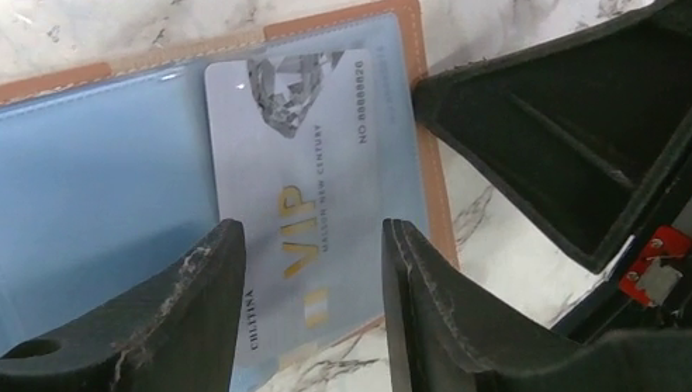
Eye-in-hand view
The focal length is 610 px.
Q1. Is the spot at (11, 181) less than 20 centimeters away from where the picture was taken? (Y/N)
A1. Y.

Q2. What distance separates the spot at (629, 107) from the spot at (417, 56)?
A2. About 75 millimeters apart.

